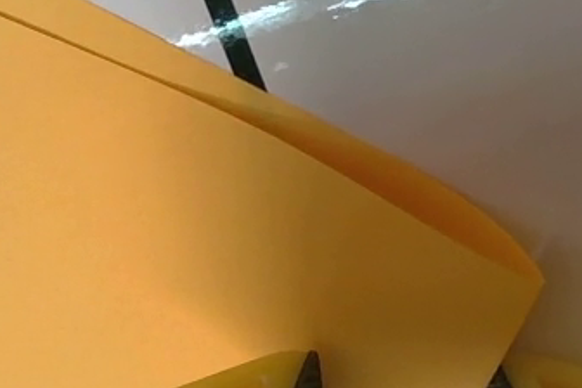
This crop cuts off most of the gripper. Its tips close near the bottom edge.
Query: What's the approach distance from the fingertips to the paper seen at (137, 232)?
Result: 1.8 centimeters.
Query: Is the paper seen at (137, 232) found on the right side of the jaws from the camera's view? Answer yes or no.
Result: No.
